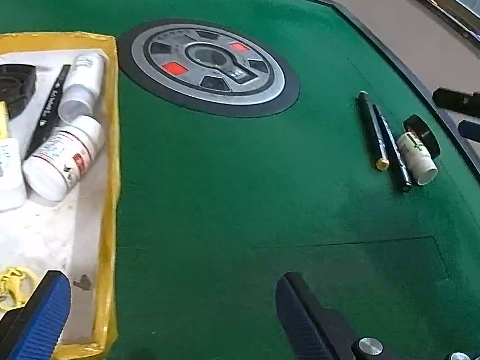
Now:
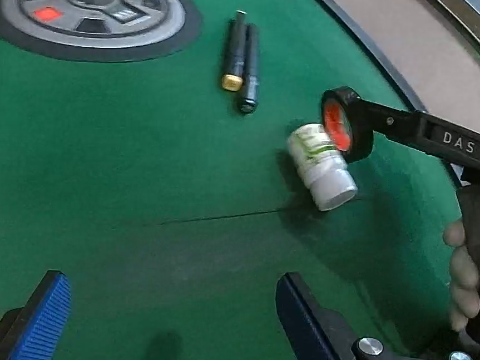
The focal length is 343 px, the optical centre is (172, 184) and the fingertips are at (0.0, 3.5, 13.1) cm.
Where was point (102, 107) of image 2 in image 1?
[235, 154]
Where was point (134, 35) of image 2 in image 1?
[249, 94]
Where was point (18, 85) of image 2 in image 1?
[164, 129]
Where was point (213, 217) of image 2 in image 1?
[333, 244]
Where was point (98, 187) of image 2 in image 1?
[243, 217]
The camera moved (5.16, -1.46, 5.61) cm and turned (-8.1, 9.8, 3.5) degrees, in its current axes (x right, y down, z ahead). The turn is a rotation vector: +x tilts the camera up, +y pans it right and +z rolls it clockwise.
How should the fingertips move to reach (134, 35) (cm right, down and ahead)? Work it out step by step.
In image 1: (249, 94)
Lens distortion: too large to triangulate
Estimated depth ≈ 29.0 cm
Right of the camera ≈ -3.5 cm
Down from the camera ≈ -13.6 cm
Offset = (right, down, depth) − fingertips = (-3.5, -13.6, 29.0) − (0.0, 3.5, 13.1) = (-3.5, -17.1, 15.9) cm
Between the fingers? no
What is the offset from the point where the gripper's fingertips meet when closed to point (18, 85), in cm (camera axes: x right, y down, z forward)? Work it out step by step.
In image 1: (164, 129)
Lens distortion: too large to triangulate
Estimated depth ≈ 22.4 cm
Right of the camera ≈ -11.2 cm
Down from the camera ≈ -7.1 cm
Offset = (right, down, depth) − fingertips = (-11.2, -7.1, 22.4) − (0.0, 3.5, 13.1) = (-11.2, -10.6, 9.3) cm
Between the fingers? no
